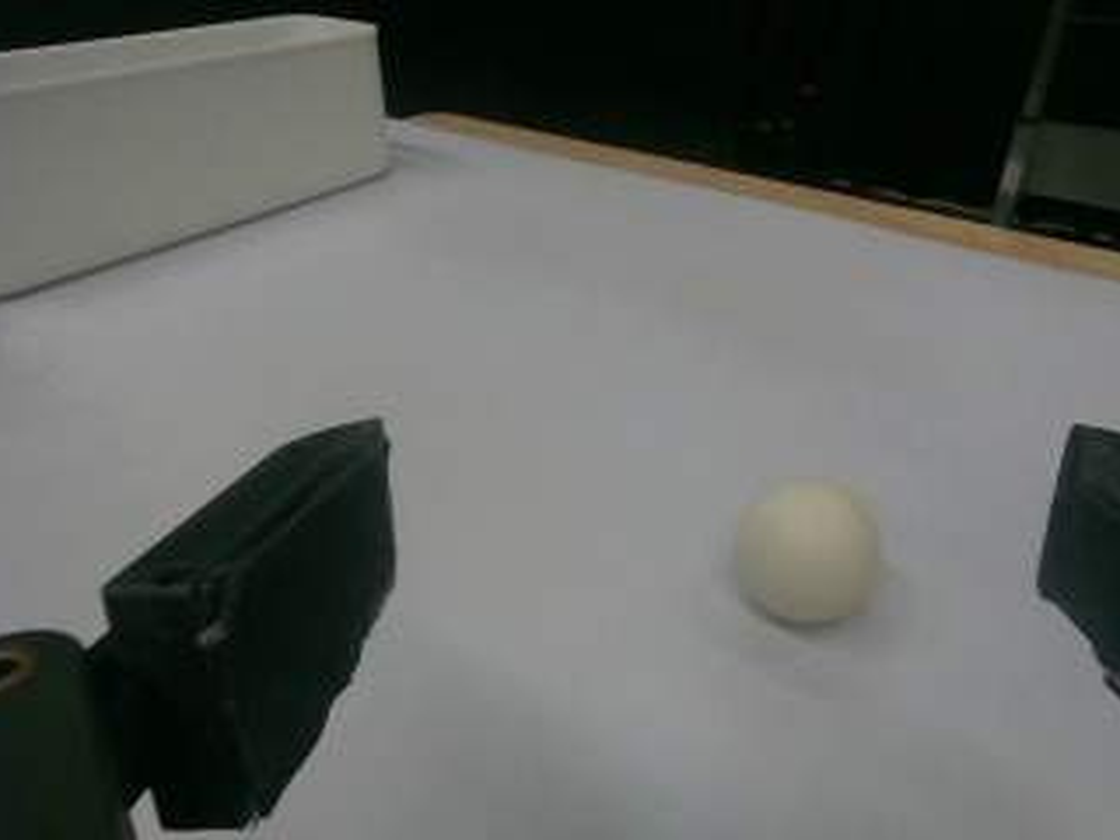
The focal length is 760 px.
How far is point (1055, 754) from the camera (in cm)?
19.1
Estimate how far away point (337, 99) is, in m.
0.48
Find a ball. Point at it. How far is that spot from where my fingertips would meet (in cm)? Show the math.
Where the fingertips would meet: pixel (699, 463), depth ~ 11.2 cm
Ball: pixel (806, 547), depth ~ 20.2 cm
Ahead = object depth - fingertip depth = 20.2 - 11.2 = 9.0 cm
Right of the fingertips ~ 3.5 cm
Down from the fingertips ~ 2.8 cm
Distance = sqrt(ahead**2 + right**2 + down**2) = sqrt(9.0**2 + 3.5**2 + 2.8**2) = 10.1 cm
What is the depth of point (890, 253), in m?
0.44
